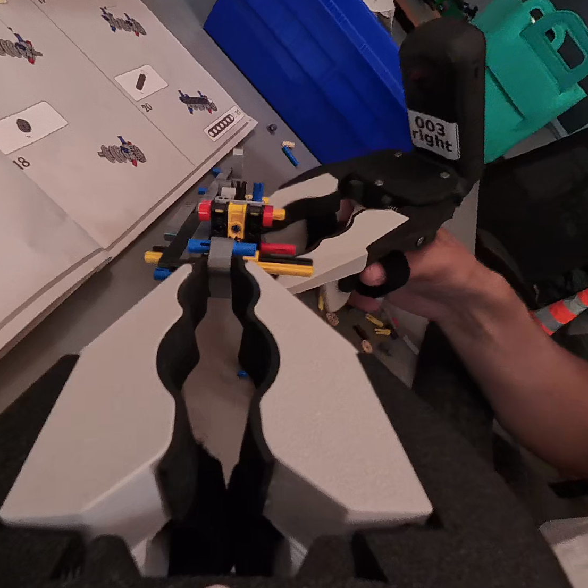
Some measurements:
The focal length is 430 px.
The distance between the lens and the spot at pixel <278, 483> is 69 mm.
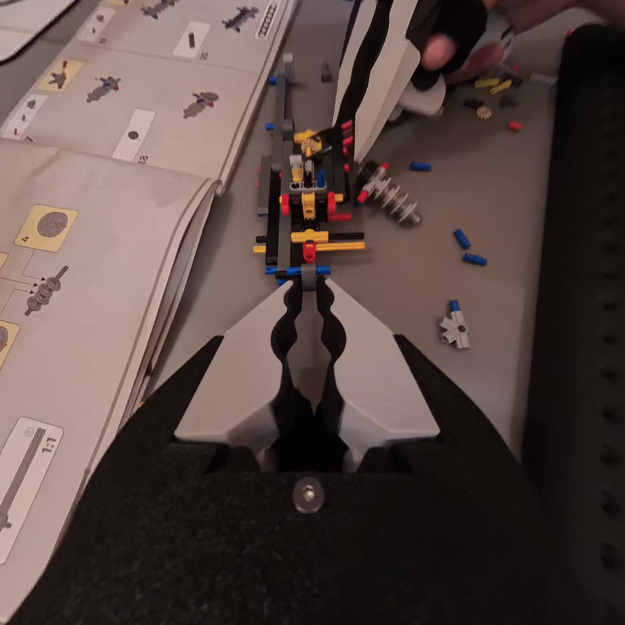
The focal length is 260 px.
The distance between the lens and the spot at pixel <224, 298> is 175 mm.
